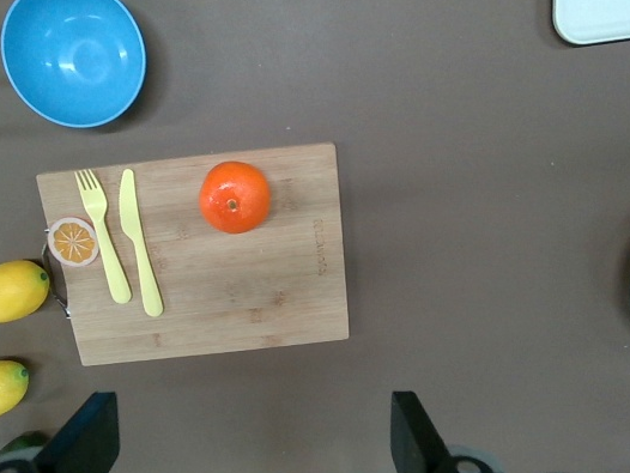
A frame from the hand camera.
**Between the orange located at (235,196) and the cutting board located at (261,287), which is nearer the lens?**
The orange.

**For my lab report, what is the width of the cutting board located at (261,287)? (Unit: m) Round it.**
0.32 m.

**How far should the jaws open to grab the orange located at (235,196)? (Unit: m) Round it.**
0.07 m.

